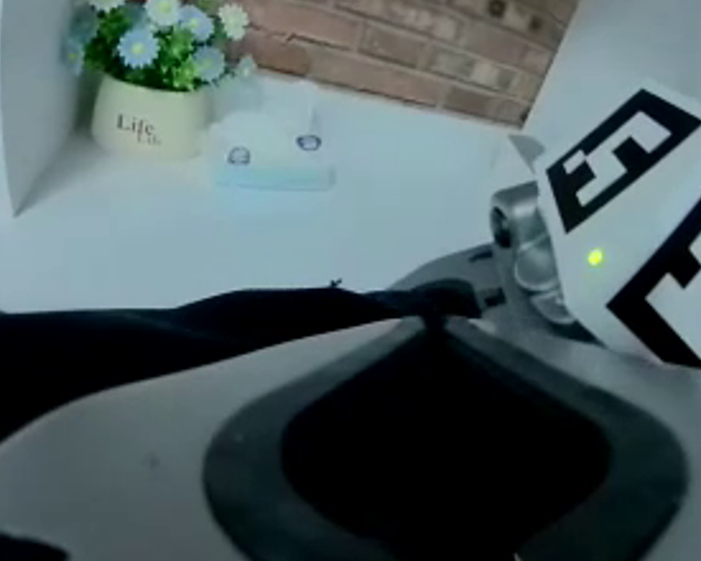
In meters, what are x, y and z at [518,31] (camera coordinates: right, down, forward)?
(0.299, -0.436, 0.545)

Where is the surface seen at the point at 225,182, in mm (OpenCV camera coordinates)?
(-133, -96, 398)

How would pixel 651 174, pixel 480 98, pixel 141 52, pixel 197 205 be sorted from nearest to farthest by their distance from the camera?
pixel 651 174 → pixel 141 52 → pixel 197 205 → pixel 480 98

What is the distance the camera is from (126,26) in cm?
29.1

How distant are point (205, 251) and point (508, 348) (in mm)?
288

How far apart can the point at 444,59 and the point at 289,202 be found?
0.388 metres

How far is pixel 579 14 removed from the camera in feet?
1.525

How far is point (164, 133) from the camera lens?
37.7cm

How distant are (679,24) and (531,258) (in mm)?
535

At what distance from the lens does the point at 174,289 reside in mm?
298

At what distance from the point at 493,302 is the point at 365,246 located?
24.9 centimetres

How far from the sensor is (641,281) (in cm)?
7.5

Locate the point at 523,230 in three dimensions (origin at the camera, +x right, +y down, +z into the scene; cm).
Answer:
(6.2, -1.5, 13.2)

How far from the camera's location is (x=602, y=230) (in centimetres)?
8.4

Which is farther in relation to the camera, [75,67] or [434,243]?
[434,243]

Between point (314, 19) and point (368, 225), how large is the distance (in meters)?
0.323

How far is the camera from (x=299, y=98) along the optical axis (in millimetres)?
420

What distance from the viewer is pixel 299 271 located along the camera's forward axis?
35.0cm

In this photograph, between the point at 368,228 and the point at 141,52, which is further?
the point at 368,228

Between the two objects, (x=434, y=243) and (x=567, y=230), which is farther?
(x=434, y=243)

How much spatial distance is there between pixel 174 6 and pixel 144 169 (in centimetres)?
16.6

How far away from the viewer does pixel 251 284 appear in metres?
0.324

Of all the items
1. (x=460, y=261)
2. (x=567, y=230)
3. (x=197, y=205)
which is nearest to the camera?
(x=567, y=230)
